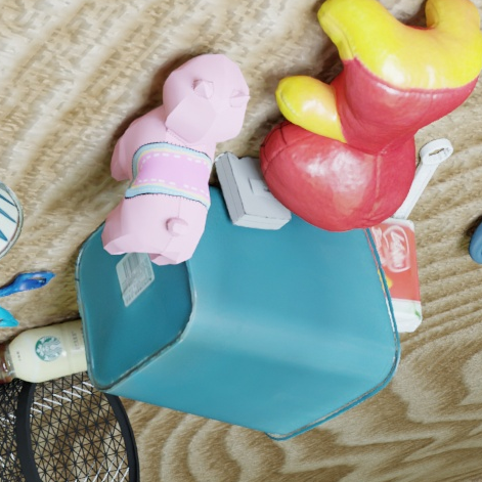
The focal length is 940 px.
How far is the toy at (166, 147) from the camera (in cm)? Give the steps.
Edge pixels: (208, 54), (136, 252)
Real size ~ 14.9 cm
Size in pixels = sqrt((208 - 136)**2 + (252 - 54)**2) = 211 px
Depth = focal length * real size / size in pixels = 940 * 14.9 / 211 = 66.4 cm
